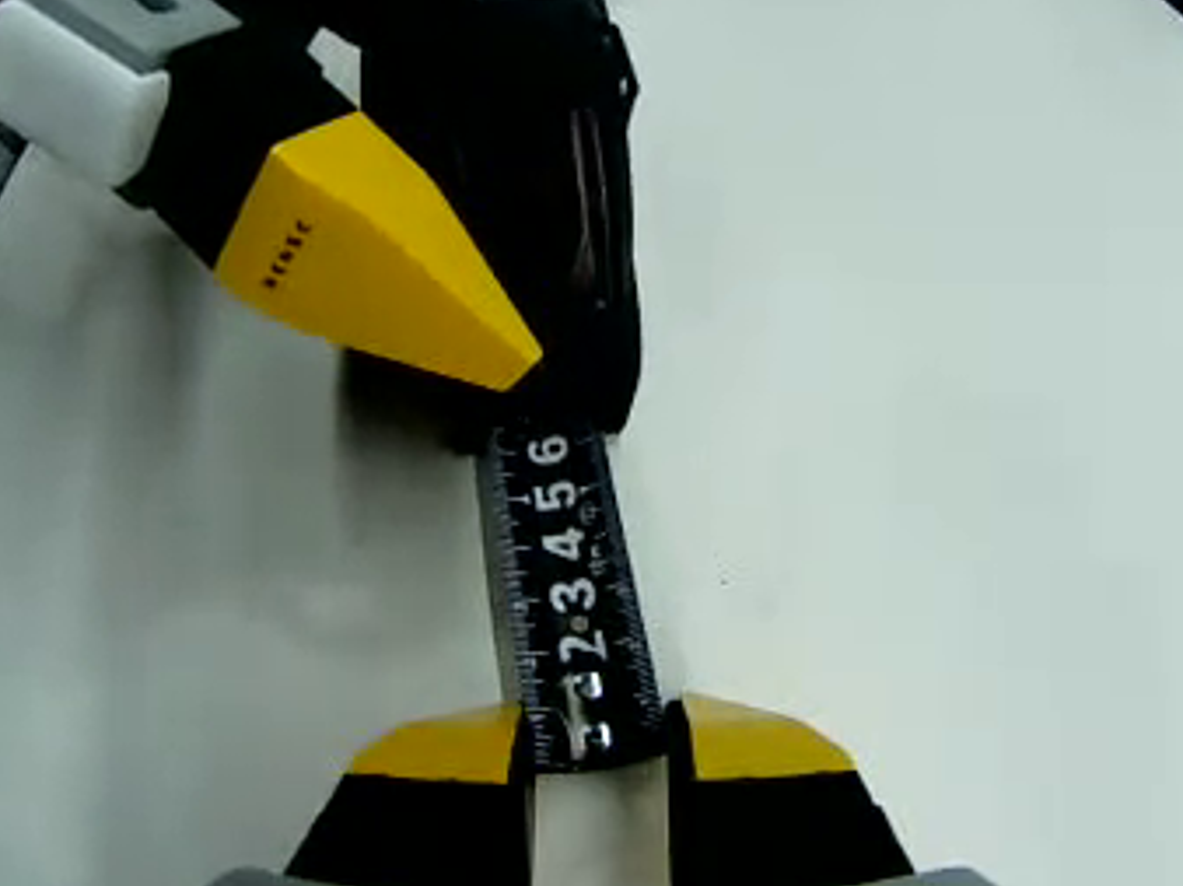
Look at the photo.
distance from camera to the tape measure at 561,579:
5 in.
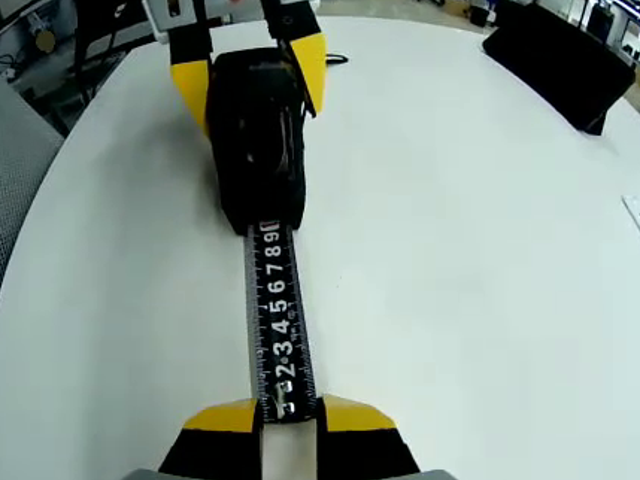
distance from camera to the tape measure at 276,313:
5 in.
